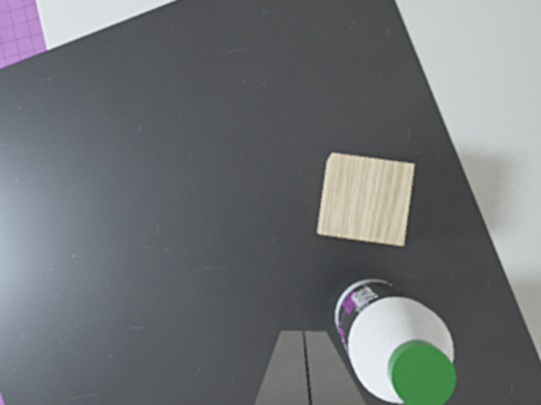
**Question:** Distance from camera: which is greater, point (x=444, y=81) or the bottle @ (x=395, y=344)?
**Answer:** Point (x=444, y=81)

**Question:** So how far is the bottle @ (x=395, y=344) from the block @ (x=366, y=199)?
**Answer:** 4.8 inches

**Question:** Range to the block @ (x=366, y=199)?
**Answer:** 15.2 inches

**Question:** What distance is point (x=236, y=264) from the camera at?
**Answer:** 17.4 inches

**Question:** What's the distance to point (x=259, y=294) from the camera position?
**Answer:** 17.4 inches

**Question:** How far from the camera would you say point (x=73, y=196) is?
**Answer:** 17.7 inches

